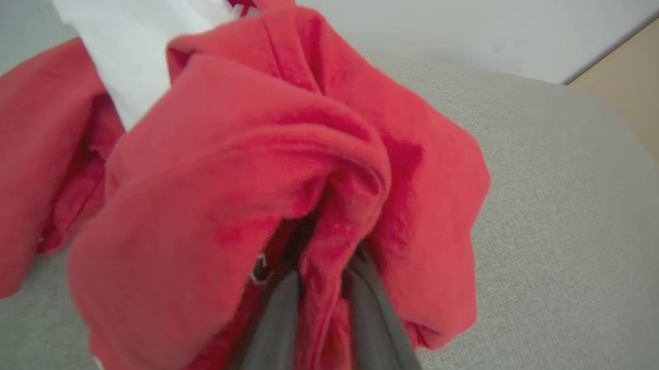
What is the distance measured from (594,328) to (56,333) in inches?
12.96

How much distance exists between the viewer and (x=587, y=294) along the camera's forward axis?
17.4 centimetres

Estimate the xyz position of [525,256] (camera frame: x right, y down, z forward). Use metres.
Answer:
(0.140, 0.051, 0.175)

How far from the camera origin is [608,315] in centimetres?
17.0

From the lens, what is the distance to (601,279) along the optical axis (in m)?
0.18

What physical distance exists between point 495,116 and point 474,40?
35.9 centimetres

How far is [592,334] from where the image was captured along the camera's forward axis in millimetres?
158

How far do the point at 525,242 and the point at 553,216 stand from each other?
48 mm

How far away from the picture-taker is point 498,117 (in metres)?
0.26

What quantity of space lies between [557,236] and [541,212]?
22mm

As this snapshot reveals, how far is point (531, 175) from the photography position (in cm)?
22.1

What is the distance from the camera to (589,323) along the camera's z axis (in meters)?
0.16

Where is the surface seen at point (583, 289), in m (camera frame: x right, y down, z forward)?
(0.190, 0.077, 0.176)

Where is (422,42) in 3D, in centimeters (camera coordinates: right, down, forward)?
(17.5, -27.0, 50.0)

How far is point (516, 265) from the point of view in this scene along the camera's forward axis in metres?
0.17

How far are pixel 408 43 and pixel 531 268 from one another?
0.46m

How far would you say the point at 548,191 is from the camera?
0.22 m

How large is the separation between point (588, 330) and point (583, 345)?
0.047ft
